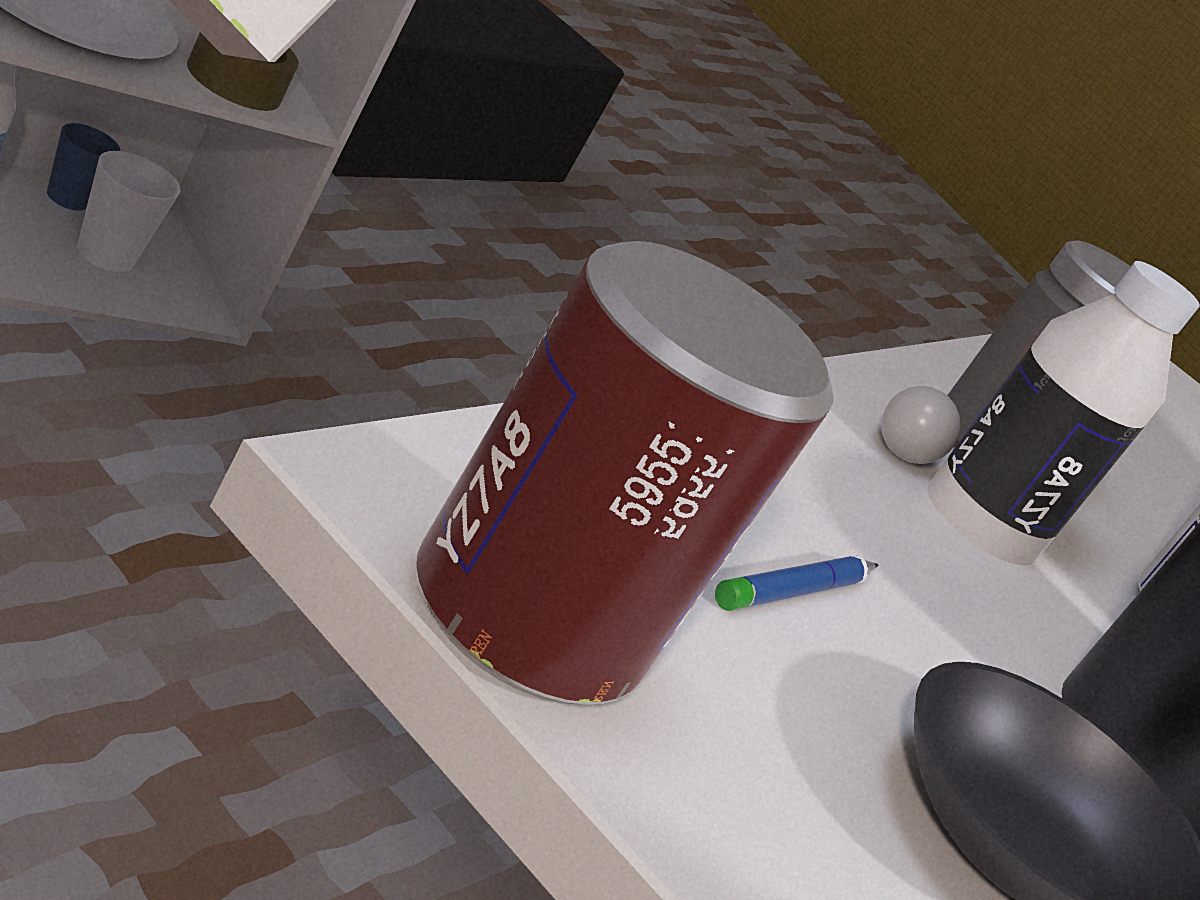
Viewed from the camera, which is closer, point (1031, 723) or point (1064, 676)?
point (1031, 723)

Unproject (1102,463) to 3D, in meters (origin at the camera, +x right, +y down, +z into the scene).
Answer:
(0.200, 0.005, 0.682)

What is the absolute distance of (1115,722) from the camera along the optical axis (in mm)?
597

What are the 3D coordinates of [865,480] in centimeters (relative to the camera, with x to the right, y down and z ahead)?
(10.8, 1.2, 69.6)

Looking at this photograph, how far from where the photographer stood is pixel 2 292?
1.750 m

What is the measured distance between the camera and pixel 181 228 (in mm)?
2046

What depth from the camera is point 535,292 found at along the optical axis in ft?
7.993

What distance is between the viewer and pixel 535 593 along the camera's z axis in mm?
447

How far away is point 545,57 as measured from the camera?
101.97 inches

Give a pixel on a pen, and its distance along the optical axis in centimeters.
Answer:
(791, 582), 57.4 centimeters

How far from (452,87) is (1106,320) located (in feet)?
6.204

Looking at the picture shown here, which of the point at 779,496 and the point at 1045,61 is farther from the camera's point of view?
the point at 1045,61

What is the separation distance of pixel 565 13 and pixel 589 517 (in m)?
3.374

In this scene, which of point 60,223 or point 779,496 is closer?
point 779,496

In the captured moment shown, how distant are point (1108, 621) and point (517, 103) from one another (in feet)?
6.583

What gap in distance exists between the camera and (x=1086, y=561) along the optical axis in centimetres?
74.6

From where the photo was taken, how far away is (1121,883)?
52.9 centimetres

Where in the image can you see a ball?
(920, 424)

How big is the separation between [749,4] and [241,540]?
433.1cm
